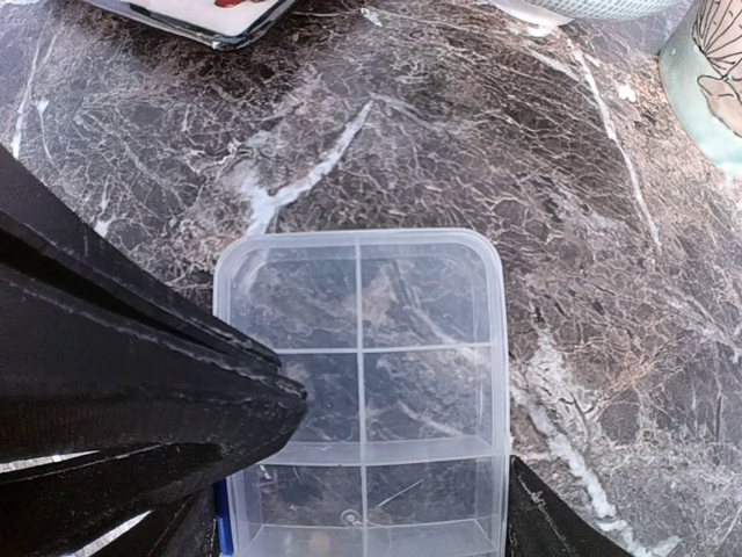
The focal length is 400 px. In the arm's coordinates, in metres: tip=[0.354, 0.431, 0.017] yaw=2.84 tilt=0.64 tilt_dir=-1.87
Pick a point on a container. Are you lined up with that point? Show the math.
Container: pixel (385, 319)
Spot straight below the gripper: (361, 480)
Gap right in the picture ≈ 0.007 m
Gap up in the picture ≈ 0.042 m
Picture right, in the arm's axes = (cos(yaw), sin(yaw)) = (cos(2.84), sin(2.84)) = (-0.955, 0.297)
Picture up, in the arm's axes = (-sin(yaw), cos(yaw)) = (-0.297, -0.955)
Move = gap right × picture right + gap up × picture up = 0.007 × (-0.955, 0.297) + 0.042 × (-0.297, -0.955) = (-0.019, -0.038) m
Target = tip + move = (0.354, 0.431) + (-0.019, -0.038) = (0.335, 0.393) m
Distance to move = √((-0.019)² + (-0.038)²) = 0.042 m
Lined up (within 0.02 m)? 0.042 ≥ 0.02, so no
